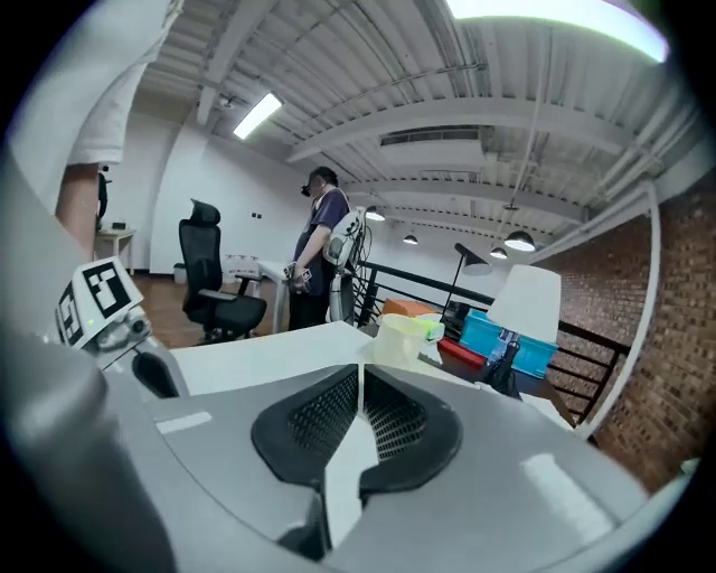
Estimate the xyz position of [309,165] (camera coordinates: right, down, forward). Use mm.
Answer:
(-1189, -2790, 3473)

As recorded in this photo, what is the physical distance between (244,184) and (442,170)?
370.5 cm

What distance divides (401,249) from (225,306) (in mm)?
5155

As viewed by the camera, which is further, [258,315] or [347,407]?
[258,315]

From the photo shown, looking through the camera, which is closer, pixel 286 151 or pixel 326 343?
pixel 326 343

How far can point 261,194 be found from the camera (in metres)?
3.051

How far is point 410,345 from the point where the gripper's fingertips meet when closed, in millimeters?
188

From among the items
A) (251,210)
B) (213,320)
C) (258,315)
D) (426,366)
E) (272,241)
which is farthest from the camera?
(272,241)

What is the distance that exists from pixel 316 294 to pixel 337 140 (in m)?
2.566

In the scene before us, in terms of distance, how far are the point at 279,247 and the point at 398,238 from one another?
3712 mm

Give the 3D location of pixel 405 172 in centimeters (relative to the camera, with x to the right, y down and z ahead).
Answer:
(98.9, -235.0, 320.1)

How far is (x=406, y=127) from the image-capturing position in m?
1.600

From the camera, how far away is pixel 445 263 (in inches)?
193.67

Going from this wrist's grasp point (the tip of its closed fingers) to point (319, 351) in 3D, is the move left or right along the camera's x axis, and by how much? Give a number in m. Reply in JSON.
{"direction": "left", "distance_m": 0.095}

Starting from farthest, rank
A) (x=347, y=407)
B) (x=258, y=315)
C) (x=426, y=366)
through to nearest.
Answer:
(x=258, y=315)
(x=426, y=366)
(x=347, y=407)

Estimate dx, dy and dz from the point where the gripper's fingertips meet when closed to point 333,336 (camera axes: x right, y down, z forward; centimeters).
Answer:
(-7.2, 11.5, 40.3)

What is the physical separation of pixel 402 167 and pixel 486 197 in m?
1.750

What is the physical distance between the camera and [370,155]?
9.297 feet

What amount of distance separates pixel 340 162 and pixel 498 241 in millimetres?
4749

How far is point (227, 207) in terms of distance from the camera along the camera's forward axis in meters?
2.627

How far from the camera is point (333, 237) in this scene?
94.9cm

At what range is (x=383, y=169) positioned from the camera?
328.9 centimetres

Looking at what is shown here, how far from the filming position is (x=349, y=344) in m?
0.487

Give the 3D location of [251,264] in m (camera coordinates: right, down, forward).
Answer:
(-2.265, -0.371, 3.188)

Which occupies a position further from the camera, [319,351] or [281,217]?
[281,217]

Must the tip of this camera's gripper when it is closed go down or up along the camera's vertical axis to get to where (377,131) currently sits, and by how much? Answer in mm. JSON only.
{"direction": "up", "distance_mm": 2059}

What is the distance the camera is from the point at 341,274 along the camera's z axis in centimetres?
101.4
